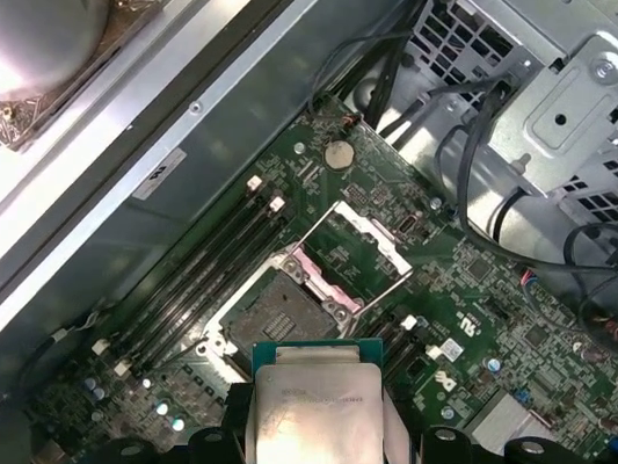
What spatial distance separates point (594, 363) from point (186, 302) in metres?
0.278

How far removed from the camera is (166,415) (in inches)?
12.07

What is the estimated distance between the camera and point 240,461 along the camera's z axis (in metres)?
0.101

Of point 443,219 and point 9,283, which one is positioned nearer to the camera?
point 9,283

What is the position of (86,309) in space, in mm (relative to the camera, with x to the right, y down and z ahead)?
(-140, 48, 283)

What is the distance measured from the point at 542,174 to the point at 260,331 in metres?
0.193

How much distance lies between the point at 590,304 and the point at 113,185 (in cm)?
31.0

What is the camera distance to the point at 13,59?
0.295 meters

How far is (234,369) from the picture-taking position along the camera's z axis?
1.004 ft

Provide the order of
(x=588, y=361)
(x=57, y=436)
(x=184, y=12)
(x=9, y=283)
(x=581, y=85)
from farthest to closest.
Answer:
(x=184, y=12) → (x=588, y=361) → (x=57, y=436) → (x=581, y=85) → (x=9, y=283)

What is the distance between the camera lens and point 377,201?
1.045ft

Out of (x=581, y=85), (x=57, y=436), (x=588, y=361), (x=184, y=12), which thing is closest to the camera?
(x=581, y=85)

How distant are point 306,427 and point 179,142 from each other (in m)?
0.111

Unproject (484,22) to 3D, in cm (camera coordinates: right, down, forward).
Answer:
(9.6, -11.5, 25.2)

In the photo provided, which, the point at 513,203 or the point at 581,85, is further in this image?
the point at 513,203

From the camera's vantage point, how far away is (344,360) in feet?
0.534

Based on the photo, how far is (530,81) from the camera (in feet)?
0.797

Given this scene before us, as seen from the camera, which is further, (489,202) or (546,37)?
(489,202)

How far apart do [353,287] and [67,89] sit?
0.835 feet

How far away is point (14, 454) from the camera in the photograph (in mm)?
245

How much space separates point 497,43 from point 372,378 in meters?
0.202

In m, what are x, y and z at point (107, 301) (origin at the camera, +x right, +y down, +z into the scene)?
(-0.135, 0.046, 0.303)

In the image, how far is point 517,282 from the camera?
31.7cm
